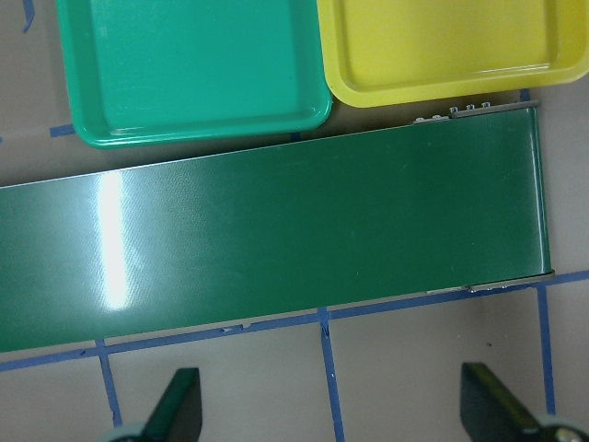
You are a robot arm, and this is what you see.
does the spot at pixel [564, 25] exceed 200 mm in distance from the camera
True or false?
true
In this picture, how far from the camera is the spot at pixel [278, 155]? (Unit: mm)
376 mm
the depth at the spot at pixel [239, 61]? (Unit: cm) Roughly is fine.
43 cm
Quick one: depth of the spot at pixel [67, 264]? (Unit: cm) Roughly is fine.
39 cm
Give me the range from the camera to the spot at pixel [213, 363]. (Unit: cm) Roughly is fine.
47 cm
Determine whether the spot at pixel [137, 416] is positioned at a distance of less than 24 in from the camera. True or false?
true
